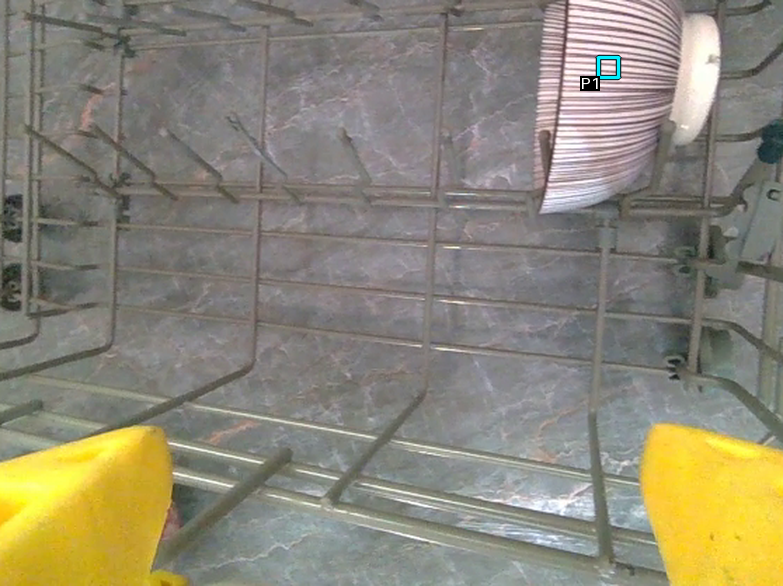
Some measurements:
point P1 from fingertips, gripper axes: right 6 cm, up 5 cm, forward 11 cm
